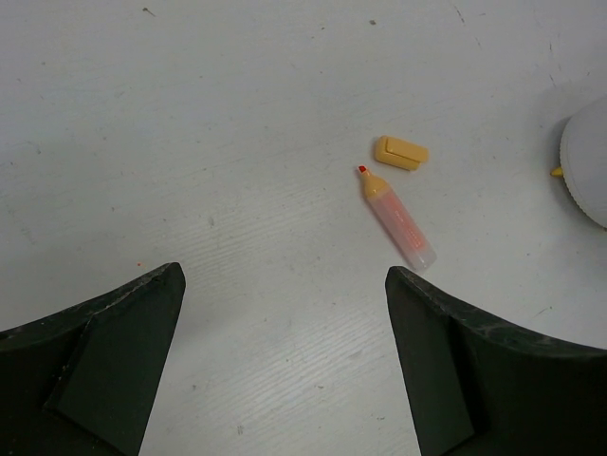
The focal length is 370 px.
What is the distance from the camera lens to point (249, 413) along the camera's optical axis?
267mm

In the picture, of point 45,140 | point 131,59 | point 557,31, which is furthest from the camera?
point 557,31

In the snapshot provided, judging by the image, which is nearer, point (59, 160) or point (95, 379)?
point (95, 379)

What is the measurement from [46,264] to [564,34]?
1.921 ft

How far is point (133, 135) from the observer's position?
10.88 inches

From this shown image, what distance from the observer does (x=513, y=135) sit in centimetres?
38.9

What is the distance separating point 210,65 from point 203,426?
27.5cm

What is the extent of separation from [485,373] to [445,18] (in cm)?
42.3

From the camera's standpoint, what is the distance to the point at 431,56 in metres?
0.374

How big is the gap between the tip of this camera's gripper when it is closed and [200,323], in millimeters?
143

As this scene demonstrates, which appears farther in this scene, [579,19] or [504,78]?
[579,19]

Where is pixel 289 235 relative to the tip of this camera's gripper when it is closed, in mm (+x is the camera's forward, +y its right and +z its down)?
(149, 0, -14)

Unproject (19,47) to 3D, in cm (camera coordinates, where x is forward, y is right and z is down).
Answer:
(26.4, -19.8, -13.1)

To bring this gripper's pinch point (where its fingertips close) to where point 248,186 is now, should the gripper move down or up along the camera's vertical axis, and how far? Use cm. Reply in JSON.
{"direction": "up", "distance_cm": 5.2}

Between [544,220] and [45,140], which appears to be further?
[544,220]

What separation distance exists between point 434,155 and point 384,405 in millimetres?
228

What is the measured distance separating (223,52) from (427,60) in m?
0.204

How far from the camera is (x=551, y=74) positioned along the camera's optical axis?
1.386 ft

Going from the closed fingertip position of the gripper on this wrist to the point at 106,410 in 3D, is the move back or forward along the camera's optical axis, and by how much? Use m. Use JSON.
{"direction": "back", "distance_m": 0.057}

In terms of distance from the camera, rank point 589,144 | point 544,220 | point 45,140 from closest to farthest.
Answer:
point 45,140
point 589,144
point 544,220

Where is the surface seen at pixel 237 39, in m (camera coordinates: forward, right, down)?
(0.315, -0.050, -0.163)

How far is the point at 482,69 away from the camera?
39.2 cm

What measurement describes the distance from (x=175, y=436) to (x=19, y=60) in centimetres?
28.6

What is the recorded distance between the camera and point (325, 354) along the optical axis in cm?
29.0

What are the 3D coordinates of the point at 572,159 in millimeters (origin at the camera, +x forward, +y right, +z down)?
(365, 273, -72)

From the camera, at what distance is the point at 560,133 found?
1.345 feet

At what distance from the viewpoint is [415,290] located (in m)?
0.114
